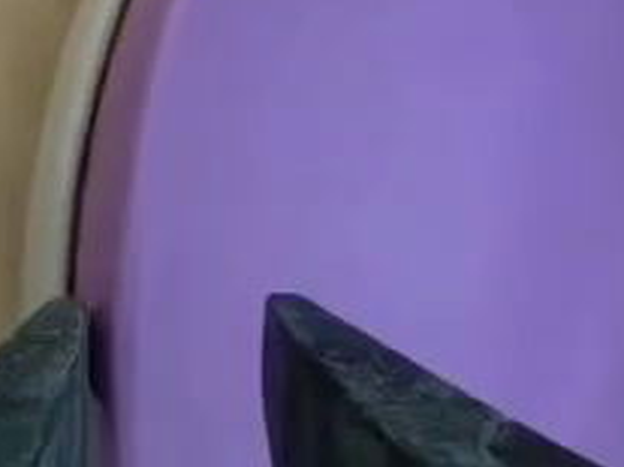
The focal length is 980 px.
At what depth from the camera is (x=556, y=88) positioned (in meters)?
0.230

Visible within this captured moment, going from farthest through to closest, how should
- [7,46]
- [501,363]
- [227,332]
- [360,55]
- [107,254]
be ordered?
1. [501,363]
2. [360,55]
3. [227,332]
4. [7,46]
5. [107,254]

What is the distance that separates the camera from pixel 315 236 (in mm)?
183

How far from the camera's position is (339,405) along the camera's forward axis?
8.3cm

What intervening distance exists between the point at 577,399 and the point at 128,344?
0.150 meters

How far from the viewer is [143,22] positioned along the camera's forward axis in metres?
0.118

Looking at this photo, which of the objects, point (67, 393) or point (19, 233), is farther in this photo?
point (19, 233)

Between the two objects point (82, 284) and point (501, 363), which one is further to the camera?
point (501, 363)

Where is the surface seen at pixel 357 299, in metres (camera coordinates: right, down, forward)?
(0.008, 0.012, 0.194)

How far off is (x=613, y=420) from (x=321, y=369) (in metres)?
0.168

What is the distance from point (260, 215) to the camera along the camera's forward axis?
0.169 m

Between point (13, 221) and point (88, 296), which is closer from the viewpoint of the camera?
point (88, 296)

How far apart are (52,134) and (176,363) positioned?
0.144 feet

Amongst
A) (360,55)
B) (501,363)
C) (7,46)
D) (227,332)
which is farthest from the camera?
(501,363)

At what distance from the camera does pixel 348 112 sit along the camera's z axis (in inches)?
7.38

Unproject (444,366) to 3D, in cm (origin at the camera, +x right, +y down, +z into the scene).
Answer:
(2.6, 2.7, 21.5)

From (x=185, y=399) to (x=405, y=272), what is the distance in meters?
0.069

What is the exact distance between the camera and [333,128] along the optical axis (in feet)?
0.606

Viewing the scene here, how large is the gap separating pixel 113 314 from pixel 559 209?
14.9cm

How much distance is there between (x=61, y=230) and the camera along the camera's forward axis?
0.381 ft

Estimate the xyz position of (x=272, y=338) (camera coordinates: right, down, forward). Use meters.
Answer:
(-0.004, 0.011, 0.102)

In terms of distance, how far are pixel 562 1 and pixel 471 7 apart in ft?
0.081

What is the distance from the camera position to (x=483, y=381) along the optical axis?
22.2 centimetres
